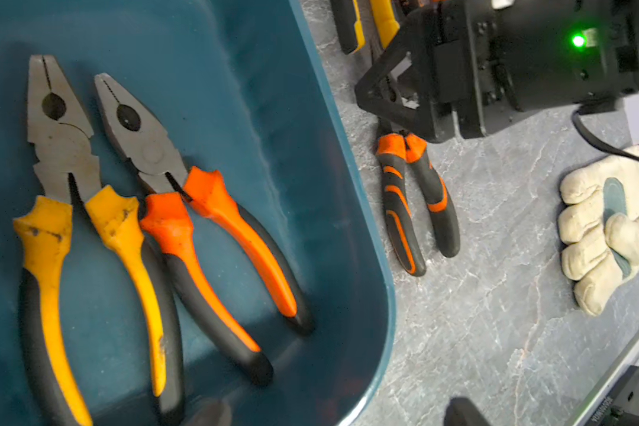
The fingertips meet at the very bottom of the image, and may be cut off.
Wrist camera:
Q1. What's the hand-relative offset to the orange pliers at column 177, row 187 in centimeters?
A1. Left: 7.5 cm / up: 0.3 cm / forward: 11.5 cm

